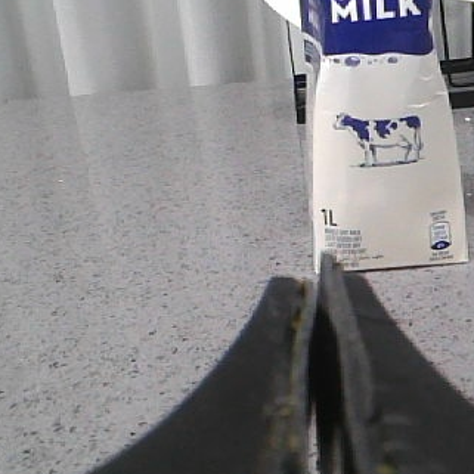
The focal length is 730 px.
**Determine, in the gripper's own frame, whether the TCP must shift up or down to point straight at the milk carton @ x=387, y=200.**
down

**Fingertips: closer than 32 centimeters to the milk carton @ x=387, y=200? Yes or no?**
yes

